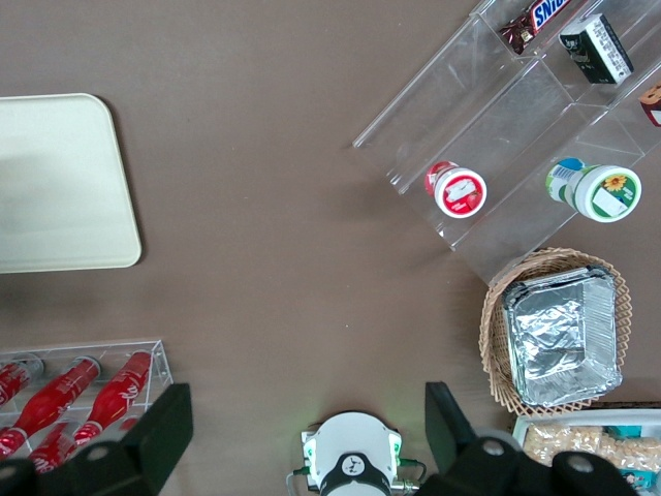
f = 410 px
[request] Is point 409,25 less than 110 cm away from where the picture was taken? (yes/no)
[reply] yes
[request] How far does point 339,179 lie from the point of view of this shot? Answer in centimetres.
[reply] It's roughly 60.5 cm from the lens.
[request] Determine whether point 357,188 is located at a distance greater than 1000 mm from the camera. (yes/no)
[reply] no
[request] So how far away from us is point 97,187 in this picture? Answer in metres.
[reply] That's 0.602 m.
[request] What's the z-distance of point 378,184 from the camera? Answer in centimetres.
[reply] That's 60.9 cm.
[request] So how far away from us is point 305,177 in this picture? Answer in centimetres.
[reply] Maybe 60.4 cm.
